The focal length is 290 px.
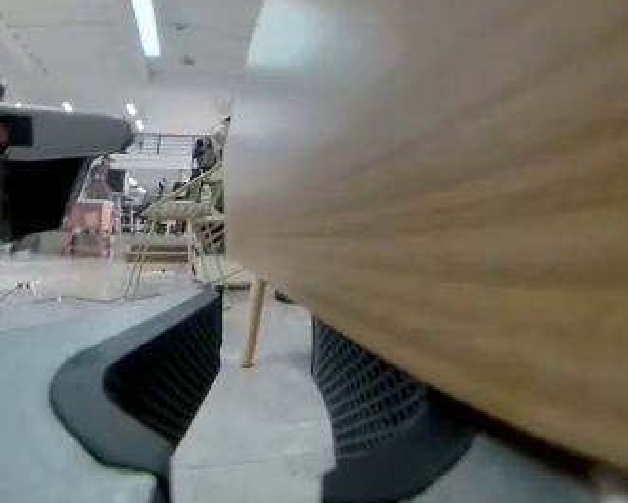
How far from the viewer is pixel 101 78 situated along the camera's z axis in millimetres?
3331

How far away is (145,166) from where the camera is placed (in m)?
4.396

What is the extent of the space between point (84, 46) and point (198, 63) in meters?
1.726

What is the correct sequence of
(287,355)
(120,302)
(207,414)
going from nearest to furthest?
(207,414), (287,355), (120,302)

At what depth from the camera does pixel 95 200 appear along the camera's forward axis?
11.479 ft

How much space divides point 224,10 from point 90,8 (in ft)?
5.482

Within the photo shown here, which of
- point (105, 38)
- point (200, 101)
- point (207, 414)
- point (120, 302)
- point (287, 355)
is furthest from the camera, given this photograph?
point (200, 101)

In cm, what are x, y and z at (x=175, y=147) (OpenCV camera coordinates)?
(-244.1, -174.5, 444.1)

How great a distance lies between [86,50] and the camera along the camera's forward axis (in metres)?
2.588

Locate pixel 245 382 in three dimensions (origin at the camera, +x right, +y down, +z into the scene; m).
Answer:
(-0.155, 0.322, 0.698)

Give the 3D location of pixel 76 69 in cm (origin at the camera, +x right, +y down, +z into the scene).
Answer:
(-374.4, -263.5, 295.5)

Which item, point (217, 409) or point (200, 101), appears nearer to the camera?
point (217, 409)

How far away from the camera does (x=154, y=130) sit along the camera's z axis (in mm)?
4206

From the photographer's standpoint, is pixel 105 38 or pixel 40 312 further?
pixel 105 38

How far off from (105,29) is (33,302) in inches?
138.23

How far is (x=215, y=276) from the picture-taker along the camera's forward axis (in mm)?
1819

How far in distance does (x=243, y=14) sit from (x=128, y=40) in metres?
1.705

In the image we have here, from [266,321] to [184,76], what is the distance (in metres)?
4.315

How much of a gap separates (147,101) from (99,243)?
2590 millimetres

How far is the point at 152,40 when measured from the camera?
2321 millimetres

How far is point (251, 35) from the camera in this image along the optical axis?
2899 millimetres

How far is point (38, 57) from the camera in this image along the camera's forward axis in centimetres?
244.6

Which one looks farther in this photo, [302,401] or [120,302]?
[120,302]
